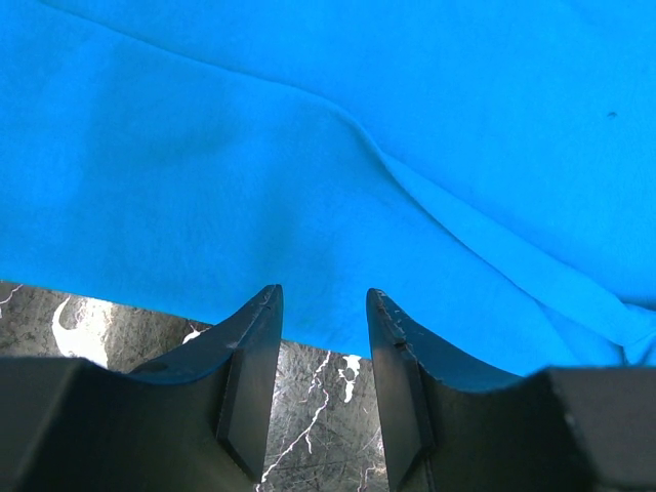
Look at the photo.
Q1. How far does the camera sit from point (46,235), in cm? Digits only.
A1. 16.7

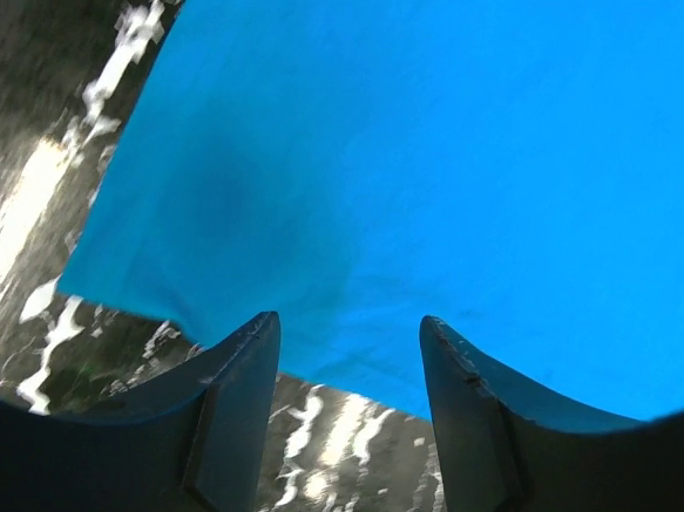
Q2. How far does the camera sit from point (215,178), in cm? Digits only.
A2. 17.4

